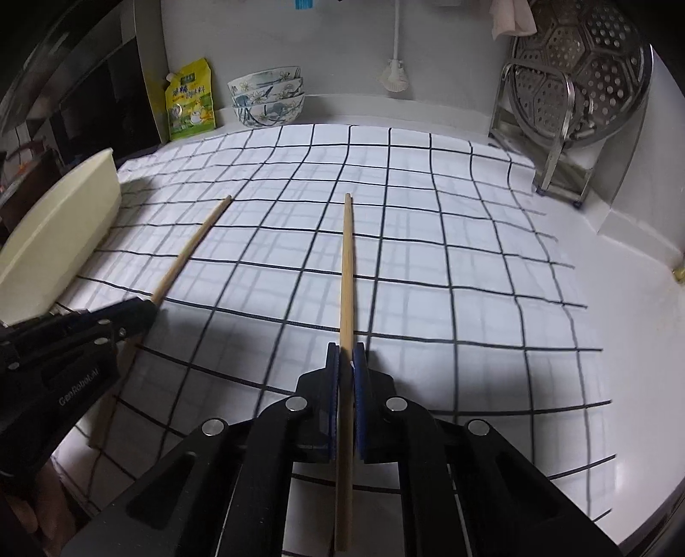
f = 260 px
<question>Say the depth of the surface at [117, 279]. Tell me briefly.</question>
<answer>16.7 cm, roughly.</answer>
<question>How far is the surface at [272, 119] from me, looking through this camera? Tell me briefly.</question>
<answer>The depth is 32.0 cm.</answer>
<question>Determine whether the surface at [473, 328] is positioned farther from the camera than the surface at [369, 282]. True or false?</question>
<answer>False</answer>
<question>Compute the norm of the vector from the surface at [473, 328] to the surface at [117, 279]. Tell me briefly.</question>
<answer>Approximately 27.6 cm.</answer>
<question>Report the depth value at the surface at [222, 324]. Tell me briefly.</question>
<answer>I'd say 14.3 cm.</answer>
